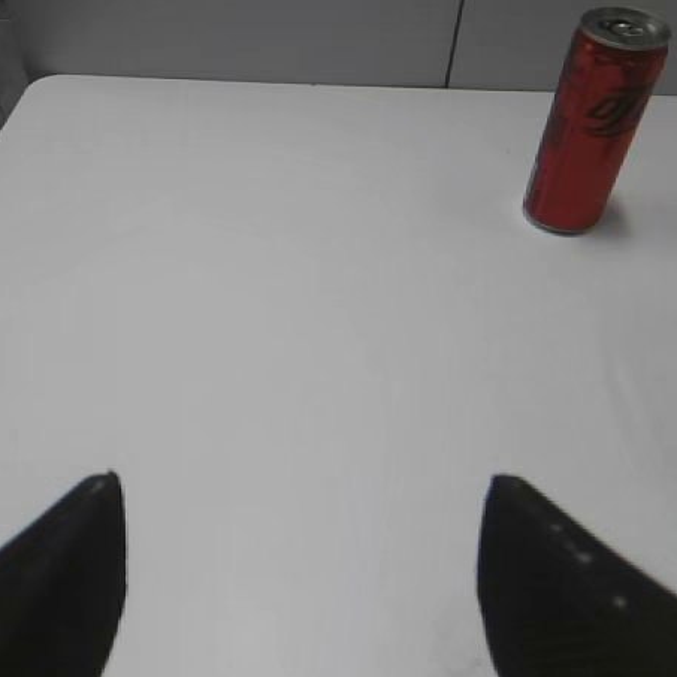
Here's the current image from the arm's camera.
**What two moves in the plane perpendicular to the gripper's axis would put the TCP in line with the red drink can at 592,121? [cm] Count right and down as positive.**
18.9, -3.6

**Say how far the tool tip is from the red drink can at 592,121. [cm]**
43.4

